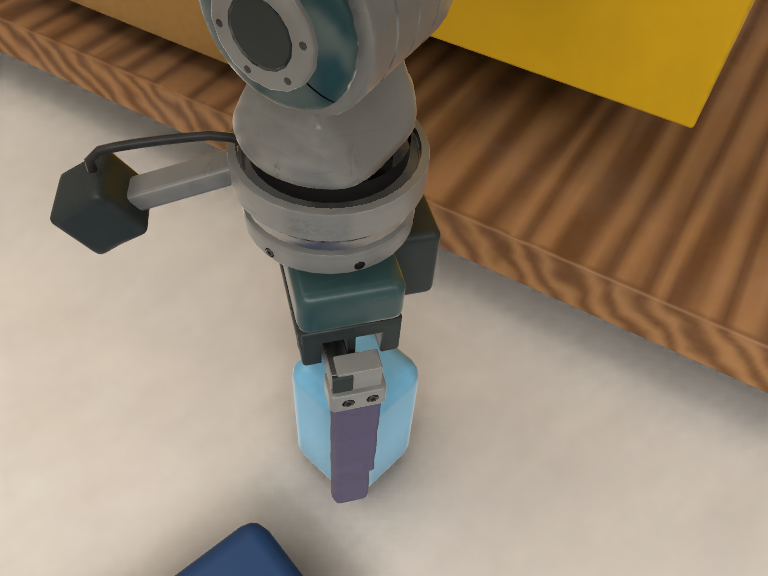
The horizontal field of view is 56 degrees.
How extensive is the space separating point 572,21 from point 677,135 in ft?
0.542

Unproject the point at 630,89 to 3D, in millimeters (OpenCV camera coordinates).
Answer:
(130, -105, 382)

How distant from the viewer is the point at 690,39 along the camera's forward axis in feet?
1.145

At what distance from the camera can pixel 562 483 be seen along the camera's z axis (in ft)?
1.350

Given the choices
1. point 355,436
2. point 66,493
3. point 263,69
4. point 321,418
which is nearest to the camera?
point 263,69

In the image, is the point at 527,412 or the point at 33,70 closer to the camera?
the point at 527,412

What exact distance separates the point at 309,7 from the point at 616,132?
0.368 meters

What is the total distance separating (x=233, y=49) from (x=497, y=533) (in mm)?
296

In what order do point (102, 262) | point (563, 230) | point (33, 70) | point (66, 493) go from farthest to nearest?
point (33, 70) → point (102, 262) → point (563, 230) → point (66, 493)

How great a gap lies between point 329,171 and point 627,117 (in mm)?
354

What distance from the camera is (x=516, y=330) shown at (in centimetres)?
47.9

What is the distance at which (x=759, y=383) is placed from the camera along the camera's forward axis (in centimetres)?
40.6

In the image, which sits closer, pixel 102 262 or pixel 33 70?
pixel 102 262

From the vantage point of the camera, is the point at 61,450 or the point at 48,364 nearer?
the point at 61,450

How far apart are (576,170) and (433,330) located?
0.139m

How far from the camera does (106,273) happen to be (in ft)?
1.618

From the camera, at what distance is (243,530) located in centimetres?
33.7

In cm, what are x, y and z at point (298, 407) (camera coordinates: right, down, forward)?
(-4.3, 6.1, 36.8)

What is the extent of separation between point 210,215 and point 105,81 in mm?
125

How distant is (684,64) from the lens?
14.12 inches

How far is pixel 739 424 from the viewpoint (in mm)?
441

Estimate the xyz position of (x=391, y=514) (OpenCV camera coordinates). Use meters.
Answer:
(0.004, 0.124, 0.395)

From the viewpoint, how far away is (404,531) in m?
0.390
